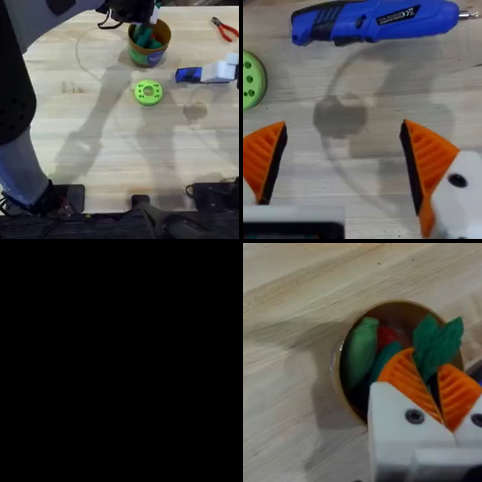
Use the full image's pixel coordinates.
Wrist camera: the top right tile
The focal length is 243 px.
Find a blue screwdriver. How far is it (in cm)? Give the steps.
Location: (374, 20)
Edges: (291, 28), (459, 10)
Span in the image = sqrt((459 - 291)**2 + (28 - 10)**2) = 169 px
Physical span ~ 20.0 cm
Distance from the camera = focal length * physical span / span in the image = 243 * 20.0 / 169 = 28.8 cm
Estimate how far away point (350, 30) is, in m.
0.297
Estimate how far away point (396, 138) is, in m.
0.347
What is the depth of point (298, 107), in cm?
35.5
